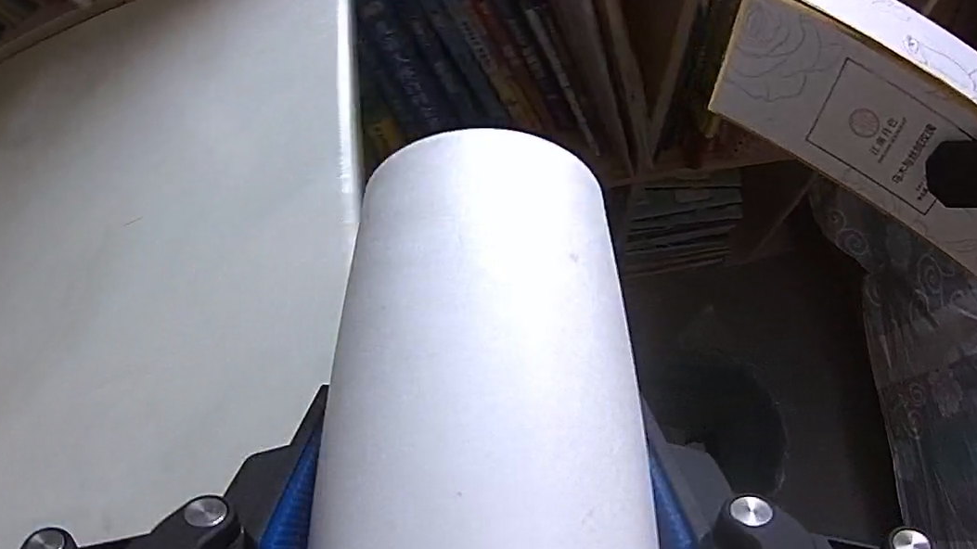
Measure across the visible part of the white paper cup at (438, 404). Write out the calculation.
Actual size ≈ 4.8 cm
Edges: (326, 419), (634, 380)
Size in the image = sqrt((634 - 326)^2 + (419 - 380)^2) = 310 px
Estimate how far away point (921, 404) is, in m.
0.622
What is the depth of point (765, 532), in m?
0.067
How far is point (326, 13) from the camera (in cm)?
25.1
